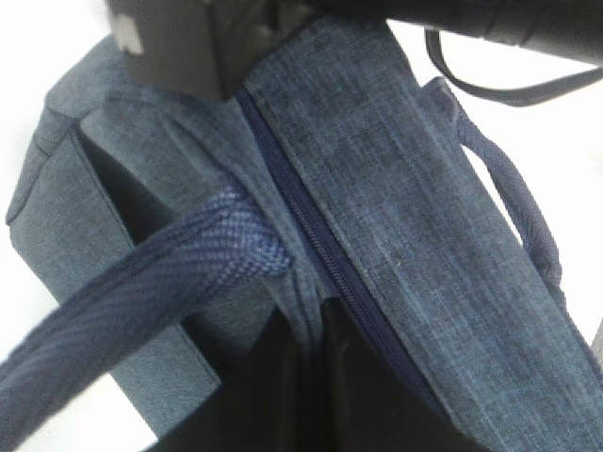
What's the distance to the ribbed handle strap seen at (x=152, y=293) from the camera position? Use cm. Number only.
9.4

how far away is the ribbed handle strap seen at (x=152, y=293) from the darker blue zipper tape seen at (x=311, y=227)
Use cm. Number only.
3.5

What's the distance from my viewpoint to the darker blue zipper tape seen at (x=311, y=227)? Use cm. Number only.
9.8

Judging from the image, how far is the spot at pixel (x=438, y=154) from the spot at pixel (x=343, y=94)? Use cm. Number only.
2.3

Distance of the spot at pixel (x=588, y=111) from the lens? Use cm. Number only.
44.8

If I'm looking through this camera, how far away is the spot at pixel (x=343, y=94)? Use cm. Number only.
9.8

